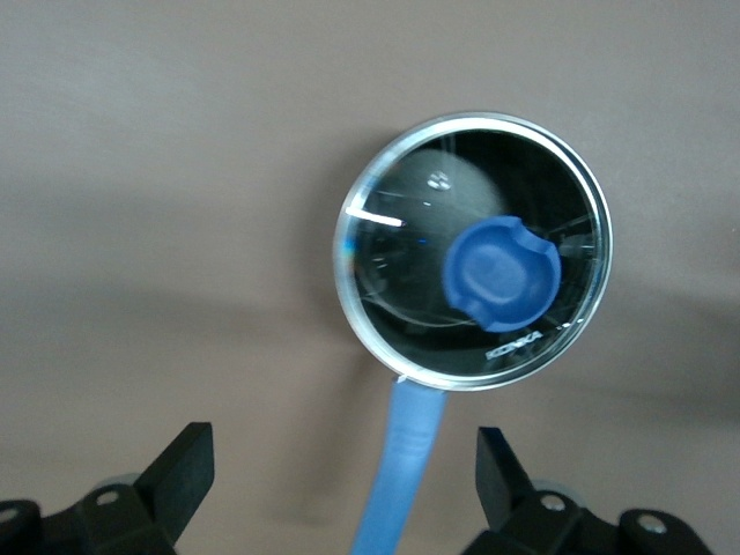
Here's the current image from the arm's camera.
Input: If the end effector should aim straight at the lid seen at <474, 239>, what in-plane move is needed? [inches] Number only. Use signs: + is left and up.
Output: [-2.5, 3.1]
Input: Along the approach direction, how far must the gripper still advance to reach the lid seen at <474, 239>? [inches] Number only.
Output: 3.0
